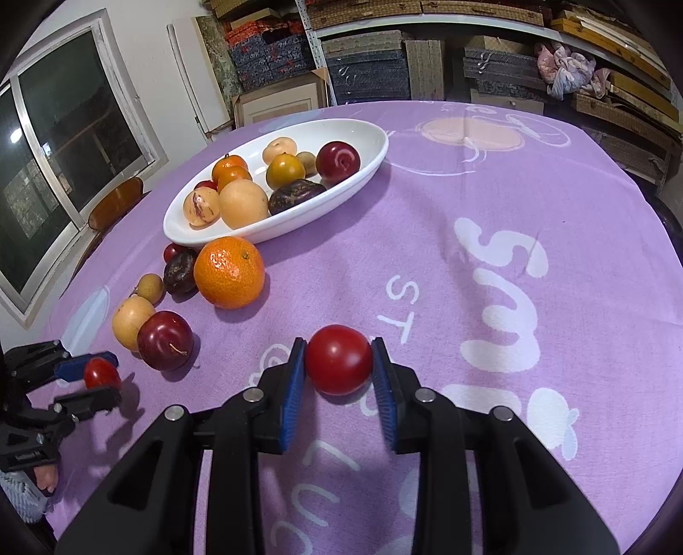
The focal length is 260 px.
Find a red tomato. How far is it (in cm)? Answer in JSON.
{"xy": [337, 351], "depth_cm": 10.8}
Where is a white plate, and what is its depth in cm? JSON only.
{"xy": [366, 137], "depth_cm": 26.3}
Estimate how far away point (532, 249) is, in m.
0.15
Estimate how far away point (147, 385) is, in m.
0.15
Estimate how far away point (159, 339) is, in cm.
13.2
